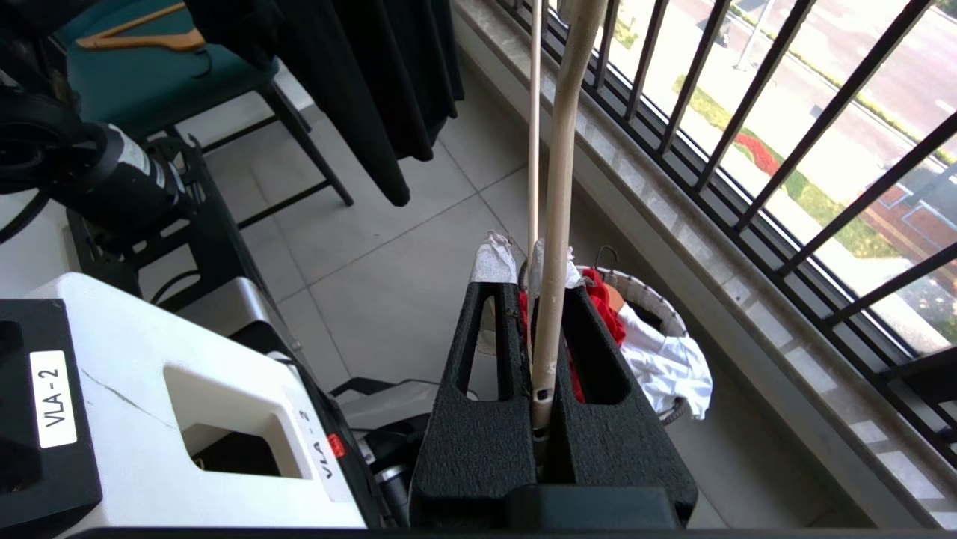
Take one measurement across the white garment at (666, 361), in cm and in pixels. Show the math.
Actual size ≈ 19.8 cm
Opposite edges: (643, 321), (699, 418)
Size in pixels = sqrt((699 - 643)^2 + (418 - 321)^2) = 112 px
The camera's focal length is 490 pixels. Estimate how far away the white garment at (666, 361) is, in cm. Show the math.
Depth = focal length * actual size / size in pixels = 490 * 19.8 / 112 = 86.6 cm
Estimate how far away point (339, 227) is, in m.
1.520
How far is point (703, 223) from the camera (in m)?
1.100
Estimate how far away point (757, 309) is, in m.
1.011
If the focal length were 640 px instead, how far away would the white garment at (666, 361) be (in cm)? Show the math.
Depth = focal length * actual size / size in pixels = 640 * 19.8 / 112 = 113.1 cm
